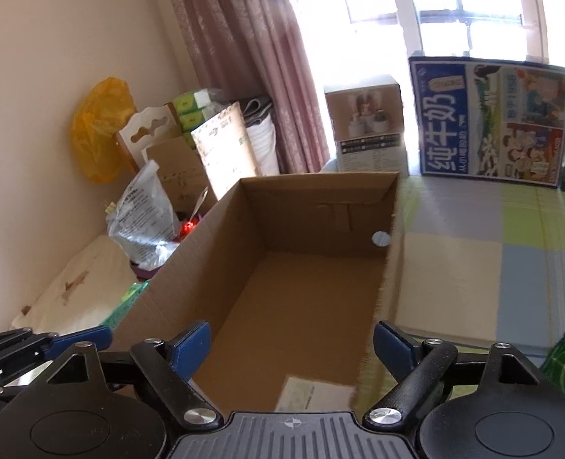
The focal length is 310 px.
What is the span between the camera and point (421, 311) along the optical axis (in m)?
0.33

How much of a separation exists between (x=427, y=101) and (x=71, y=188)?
5.003ft

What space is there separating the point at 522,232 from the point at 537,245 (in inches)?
1.37

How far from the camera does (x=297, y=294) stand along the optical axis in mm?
399

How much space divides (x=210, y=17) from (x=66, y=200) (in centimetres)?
124.0

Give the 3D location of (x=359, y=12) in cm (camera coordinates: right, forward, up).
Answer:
(39.4, 134.3, 115.7)

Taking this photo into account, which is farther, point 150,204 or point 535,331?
point 150,204

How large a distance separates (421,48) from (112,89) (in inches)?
59.08

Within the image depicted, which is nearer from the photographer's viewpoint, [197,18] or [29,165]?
[29,165]

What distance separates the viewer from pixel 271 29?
4.277 ft

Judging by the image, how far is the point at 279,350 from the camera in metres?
0.34

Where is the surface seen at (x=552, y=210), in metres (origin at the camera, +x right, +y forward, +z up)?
(0.441, 0.374, 0.039)

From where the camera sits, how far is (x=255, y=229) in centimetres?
45.1

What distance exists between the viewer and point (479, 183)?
48.3cm

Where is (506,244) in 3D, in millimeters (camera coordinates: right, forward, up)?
(313, 359, -17)

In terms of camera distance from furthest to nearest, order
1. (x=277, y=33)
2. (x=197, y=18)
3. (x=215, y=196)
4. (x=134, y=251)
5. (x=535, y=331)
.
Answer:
1. (x=197, y=18)
2. (x=277, y=33)
3. (x=215, y=196)
4. (x=134, y=251)
5. (x=535, y=331)

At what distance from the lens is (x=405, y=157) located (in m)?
0.53

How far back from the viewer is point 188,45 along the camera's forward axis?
1583 mm

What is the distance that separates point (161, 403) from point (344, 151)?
1.744 feet

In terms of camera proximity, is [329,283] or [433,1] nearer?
[329,283]

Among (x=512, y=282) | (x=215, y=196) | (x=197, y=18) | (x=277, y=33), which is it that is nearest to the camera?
(x=512, y=282)

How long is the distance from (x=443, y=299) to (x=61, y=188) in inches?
62.12

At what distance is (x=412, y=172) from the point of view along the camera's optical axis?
56.1 centimetres
